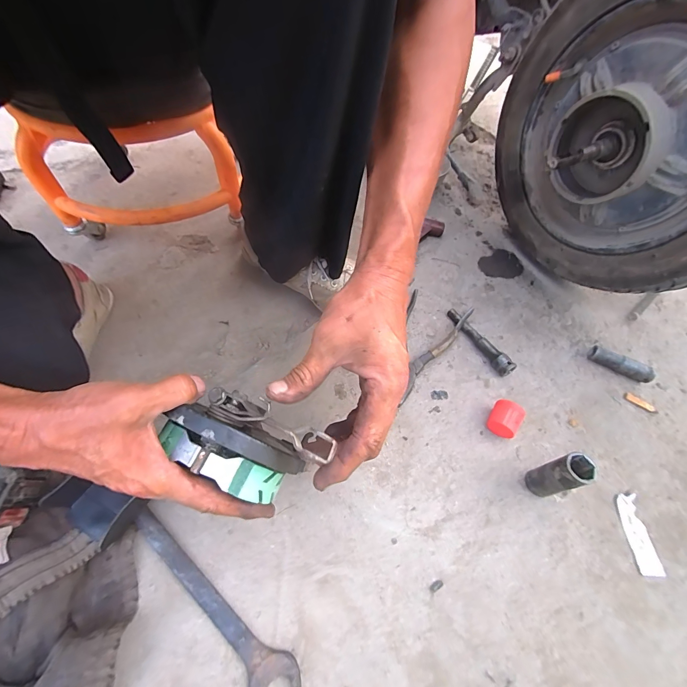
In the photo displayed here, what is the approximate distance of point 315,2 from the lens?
170mm

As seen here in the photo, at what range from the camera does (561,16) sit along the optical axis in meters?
0.417

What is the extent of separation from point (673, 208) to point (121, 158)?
60.9 centimetres

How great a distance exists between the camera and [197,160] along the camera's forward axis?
674 mm

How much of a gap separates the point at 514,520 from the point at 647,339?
14.88 inches

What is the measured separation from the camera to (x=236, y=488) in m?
0.245

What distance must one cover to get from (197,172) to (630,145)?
0.683 metres

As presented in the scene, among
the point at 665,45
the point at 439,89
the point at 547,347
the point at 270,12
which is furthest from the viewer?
the point at 547,347

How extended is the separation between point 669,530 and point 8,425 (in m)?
0.608

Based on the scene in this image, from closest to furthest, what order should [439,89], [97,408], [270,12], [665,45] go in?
1. [270,12]
2. [97,408]
3. [439,89]
4. [665,45]

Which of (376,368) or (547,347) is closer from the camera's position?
(376,368)

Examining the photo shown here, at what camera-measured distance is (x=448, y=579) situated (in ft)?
1.099

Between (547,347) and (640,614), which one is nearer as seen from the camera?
(640,614)

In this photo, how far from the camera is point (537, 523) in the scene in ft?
1.204

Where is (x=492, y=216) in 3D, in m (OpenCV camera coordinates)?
(0.297, -0.253, 0.675)

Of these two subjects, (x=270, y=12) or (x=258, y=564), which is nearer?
(x=270, y=12)

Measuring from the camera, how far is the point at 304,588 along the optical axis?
1.064 ft

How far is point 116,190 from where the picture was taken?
59.9cm

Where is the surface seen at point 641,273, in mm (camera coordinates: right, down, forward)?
(382, -90, 434)

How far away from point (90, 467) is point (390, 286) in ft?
0.787

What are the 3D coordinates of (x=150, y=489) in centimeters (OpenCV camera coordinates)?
(-13.1, 9.9, 23.0)

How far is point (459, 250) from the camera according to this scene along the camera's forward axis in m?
0.605

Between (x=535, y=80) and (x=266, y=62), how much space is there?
1.486 feet
